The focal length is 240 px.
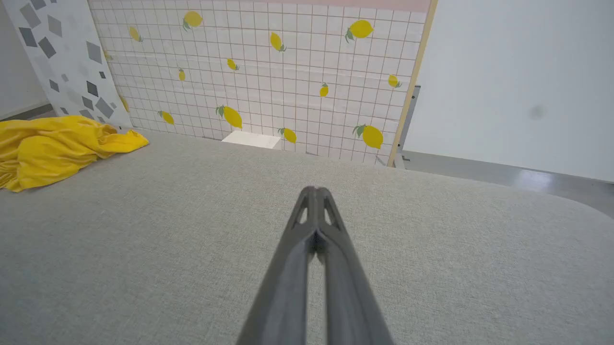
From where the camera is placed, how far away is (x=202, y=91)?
98.6 cm

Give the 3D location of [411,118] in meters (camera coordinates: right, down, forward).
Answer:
(0.462, -0.235, 1.043)

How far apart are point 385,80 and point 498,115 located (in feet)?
1.79

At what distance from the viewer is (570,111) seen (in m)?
0.88

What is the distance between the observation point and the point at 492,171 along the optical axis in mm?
1069

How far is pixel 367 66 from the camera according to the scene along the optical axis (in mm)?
801

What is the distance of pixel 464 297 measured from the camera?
23.0 centimetres

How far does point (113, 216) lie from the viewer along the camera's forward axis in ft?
0.96

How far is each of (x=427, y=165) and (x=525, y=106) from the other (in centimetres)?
43.1

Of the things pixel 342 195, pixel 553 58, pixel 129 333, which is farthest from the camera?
pixel 553 58

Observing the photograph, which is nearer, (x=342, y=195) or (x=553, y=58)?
(x=342, y=195)

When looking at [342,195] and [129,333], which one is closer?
[129,333]

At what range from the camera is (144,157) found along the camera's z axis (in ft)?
1.38

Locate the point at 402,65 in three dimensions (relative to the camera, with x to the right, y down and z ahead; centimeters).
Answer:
(31.4, -34.9, 77.3)

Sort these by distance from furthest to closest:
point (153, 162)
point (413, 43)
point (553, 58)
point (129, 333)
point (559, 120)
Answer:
point (559, 120) → point (553, 58) → point (413, 43) → point (153, 162) → point (129, 333)

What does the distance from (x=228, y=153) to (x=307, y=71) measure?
540 millimetres

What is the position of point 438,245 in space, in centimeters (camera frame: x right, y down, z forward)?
(15.9, 9.0, 28.5)

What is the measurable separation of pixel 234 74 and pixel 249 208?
766mm

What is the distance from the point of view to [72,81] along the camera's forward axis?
110.3 cm

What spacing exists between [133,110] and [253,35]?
74.3cm

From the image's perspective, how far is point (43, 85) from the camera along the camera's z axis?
1.16 meters

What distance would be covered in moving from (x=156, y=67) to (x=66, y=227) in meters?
0.92

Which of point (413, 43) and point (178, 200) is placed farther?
point (413, 43)
